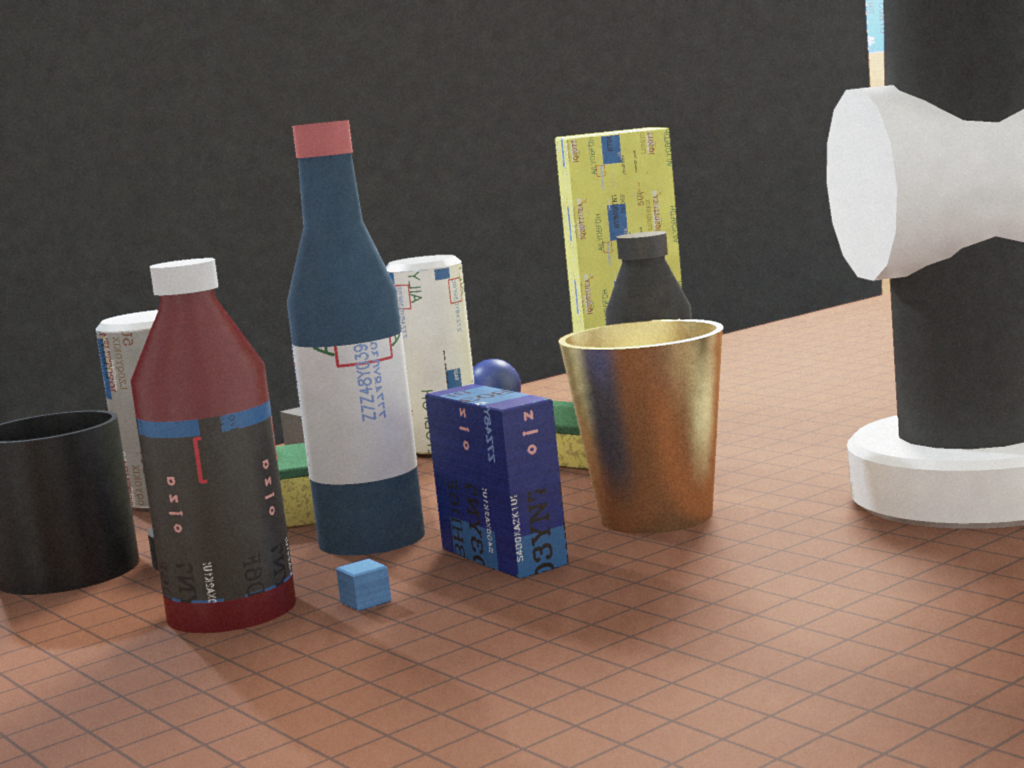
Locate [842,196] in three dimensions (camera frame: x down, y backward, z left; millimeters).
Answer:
(-99, -780, -175)

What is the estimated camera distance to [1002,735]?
0.505 meters

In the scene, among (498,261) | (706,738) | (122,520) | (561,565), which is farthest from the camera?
(498,261)

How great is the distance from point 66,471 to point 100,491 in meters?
0.023

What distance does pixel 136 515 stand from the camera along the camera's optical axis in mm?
935

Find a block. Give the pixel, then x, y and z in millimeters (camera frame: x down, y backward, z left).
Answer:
(363,584), at (96, -703, 71)

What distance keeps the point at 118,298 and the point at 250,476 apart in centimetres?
71.7

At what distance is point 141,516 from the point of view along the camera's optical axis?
3.055 feet

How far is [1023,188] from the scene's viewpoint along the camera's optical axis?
71.5cm

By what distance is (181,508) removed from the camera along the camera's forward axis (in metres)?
0.685

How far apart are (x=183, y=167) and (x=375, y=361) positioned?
67.5 cm

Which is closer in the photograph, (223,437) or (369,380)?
(223,437)

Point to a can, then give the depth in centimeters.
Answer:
(432, 333), 98.9 centimeters

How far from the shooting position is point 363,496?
0.791m

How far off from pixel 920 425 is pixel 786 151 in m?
1.198

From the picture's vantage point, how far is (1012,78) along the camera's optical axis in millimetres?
711

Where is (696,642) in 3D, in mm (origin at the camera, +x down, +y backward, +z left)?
(109, -619, -78)

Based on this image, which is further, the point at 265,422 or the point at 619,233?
the point at 619,233

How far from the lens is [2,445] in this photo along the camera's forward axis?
2.534 ft
